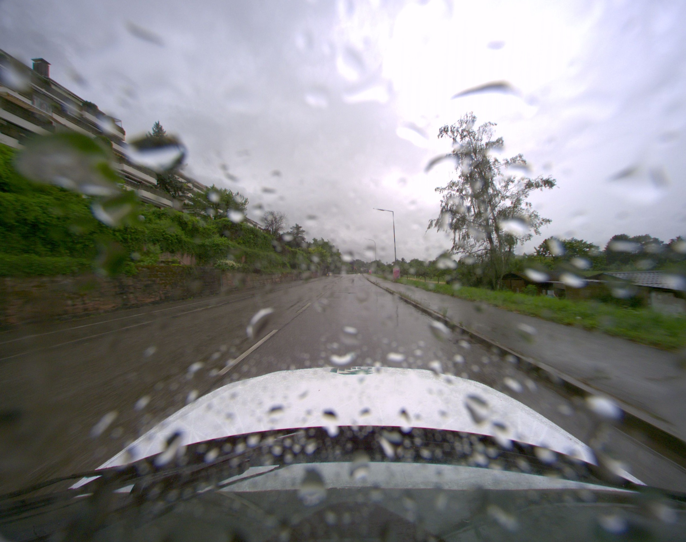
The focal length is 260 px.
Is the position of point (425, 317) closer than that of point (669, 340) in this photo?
No

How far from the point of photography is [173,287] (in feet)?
44.4

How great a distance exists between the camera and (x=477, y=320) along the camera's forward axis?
6939 mm

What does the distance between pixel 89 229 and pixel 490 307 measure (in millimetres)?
15317

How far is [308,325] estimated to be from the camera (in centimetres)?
744

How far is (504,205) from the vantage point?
2390 cm

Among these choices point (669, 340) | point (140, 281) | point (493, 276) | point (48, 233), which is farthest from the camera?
point (493, 276)

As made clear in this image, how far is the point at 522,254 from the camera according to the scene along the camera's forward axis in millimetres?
26515

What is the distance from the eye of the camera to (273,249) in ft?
120

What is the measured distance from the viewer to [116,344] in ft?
19.3

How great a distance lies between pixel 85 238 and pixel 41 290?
2826 millimetres

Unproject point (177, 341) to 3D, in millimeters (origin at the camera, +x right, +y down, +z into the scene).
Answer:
(-3861, 1617, 5819)

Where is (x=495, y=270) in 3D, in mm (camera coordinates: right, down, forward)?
(11574, 70, 20111)

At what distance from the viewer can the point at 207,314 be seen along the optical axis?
10.2 metres

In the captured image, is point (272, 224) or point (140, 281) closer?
point (140, 281)

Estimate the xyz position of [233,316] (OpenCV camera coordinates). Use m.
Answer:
(-4.18, 1.69, 9.35)

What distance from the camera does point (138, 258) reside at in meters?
12.5

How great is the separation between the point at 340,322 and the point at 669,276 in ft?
57.0

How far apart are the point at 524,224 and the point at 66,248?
28756 millimetres

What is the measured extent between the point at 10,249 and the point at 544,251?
138 ft

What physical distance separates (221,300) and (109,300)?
5068mm

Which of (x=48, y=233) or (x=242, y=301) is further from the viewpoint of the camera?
(x=242, y=301)

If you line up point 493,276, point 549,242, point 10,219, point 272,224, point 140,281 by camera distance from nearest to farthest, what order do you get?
point 10,219 < point 140,281 < point 493,276 < point 549,242 < point 272,224
